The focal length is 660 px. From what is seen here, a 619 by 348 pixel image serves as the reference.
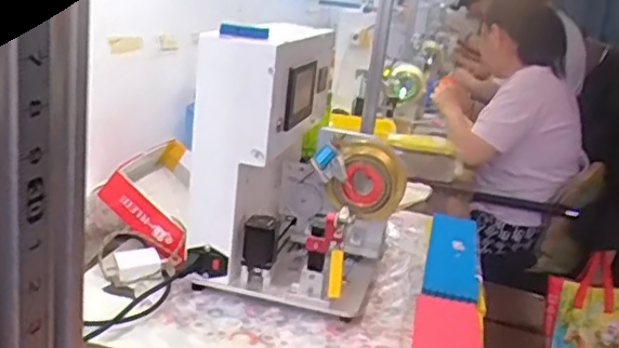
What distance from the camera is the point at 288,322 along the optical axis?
84.5 cm

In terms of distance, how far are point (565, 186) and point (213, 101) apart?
1.044 meters

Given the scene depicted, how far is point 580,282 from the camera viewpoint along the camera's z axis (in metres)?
1.587

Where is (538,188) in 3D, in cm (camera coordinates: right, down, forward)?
(55.0, 3.5, 159.1)

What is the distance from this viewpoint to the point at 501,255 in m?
1.646

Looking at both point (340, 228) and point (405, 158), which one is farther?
point (405, 158)

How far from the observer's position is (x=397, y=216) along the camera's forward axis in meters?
1.275

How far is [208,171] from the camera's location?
0.851 meters

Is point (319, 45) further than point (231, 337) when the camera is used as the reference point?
Yes

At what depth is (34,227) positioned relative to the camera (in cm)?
14.4

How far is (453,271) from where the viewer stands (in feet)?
3.200

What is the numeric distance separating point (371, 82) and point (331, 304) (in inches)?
17.01

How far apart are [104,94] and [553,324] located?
114.1 centimetres

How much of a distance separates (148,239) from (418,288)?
39.7cm

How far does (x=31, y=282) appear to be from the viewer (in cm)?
14.6

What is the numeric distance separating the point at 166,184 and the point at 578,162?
101.4 cm

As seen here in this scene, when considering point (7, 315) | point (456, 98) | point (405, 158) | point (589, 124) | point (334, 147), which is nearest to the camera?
point (7, 315)

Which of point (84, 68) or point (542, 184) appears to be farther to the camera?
point (542, 184)

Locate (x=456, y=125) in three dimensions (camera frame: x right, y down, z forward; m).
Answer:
(0.395, -0.130, 1.781)

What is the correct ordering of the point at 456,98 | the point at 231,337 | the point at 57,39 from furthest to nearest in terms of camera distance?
the point at 456,98
the point at 57,39
the point at 231,337

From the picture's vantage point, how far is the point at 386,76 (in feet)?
6.583

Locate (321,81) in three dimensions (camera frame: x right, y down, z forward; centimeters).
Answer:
(2.0, -15.0, 107.3)

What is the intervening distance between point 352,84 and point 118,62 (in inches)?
32.18
